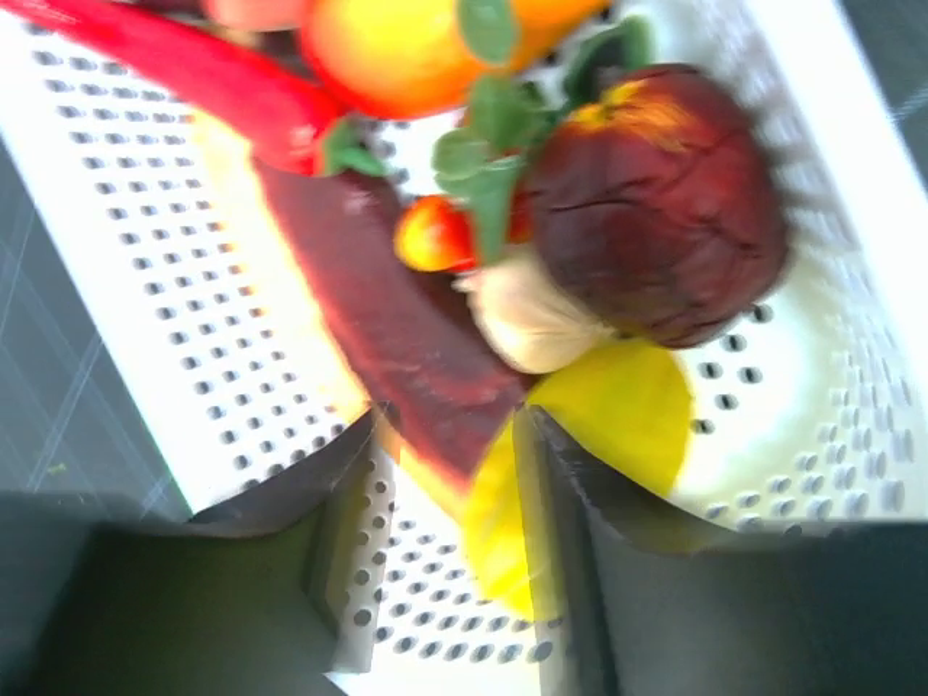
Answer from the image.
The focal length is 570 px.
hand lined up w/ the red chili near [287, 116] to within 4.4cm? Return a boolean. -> false
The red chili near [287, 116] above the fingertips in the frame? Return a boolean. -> true
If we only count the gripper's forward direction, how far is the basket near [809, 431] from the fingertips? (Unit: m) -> 0.015m
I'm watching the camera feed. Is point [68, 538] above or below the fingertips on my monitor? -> below
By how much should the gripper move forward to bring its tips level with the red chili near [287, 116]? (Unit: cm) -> 10.7cm
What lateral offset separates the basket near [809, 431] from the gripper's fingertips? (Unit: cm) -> right 11.4cm
